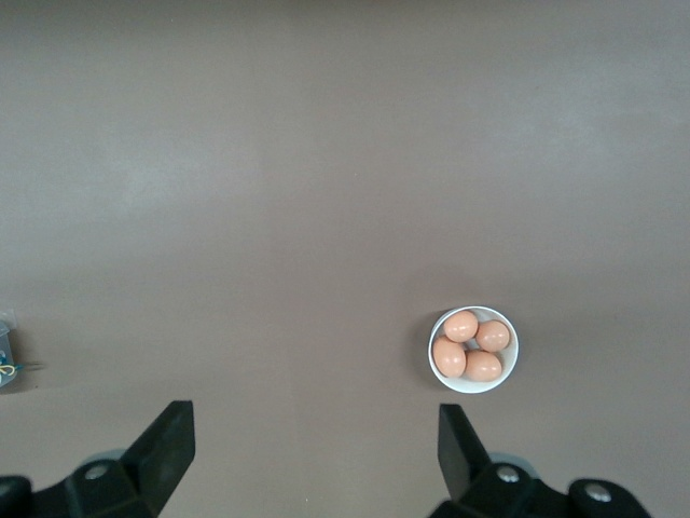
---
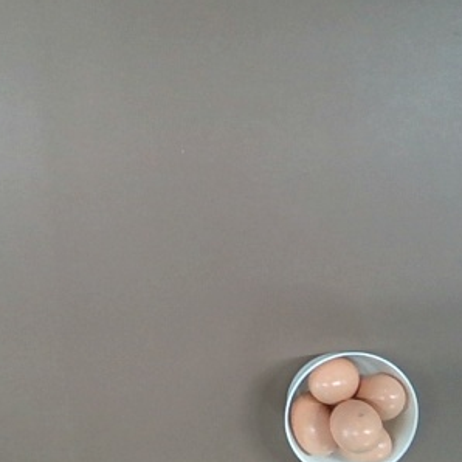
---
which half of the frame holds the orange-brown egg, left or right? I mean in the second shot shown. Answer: Right
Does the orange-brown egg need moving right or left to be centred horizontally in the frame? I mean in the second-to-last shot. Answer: Left
